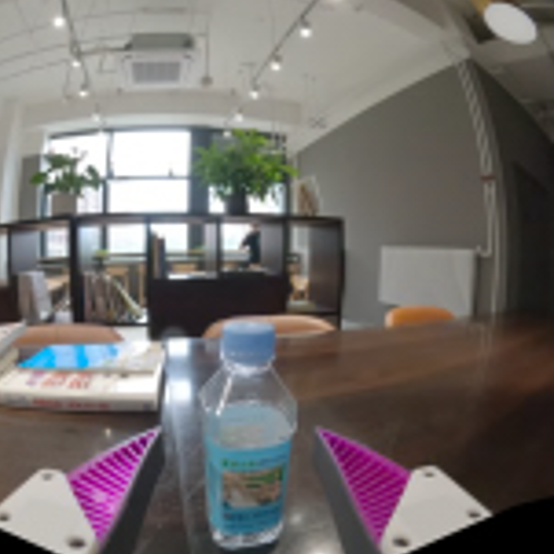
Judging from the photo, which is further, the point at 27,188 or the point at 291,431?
the point at 27,188

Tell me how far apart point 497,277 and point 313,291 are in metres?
1.758

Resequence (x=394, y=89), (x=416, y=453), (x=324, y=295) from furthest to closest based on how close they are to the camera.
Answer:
(x=394, y=89) > (x=324, y=295) > (x=416, y=453)

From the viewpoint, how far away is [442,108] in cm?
278.3

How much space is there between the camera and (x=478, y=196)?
2.547 metres

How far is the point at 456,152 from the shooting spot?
8.954 feet

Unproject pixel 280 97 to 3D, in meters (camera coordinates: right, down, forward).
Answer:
(0.189, -3.597, 5.692)

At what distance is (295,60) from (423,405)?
17.187 feet

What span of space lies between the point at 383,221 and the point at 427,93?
1.854m

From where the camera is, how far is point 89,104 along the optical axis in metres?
4.836

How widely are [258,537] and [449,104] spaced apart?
375.3 centimetres

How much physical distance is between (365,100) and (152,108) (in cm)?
385.7

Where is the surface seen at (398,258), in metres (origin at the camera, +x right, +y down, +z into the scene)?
(1.505, -0.249, 3.781)

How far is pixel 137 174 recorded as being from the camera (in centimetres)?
573.5

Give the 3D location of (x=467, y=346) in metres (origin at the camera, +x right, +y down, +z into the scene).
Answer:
(0.523, 0.170, 0.737)

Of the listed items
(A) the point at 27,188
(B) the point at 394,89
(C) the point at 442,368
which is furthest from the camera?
(A) the point at 27,188

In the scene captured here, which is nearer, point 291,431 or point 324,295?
point 291,431

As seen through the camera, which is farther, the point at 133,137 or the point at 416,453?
the point at 133,137

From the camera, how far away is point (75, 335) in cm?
74.5

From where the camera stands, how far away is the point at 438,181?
3.065 meters

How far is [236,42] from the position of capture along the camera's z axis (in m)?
3.849

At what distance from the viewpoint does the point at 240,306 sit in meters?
1.689

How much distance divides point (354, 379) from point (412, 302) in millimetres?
3329
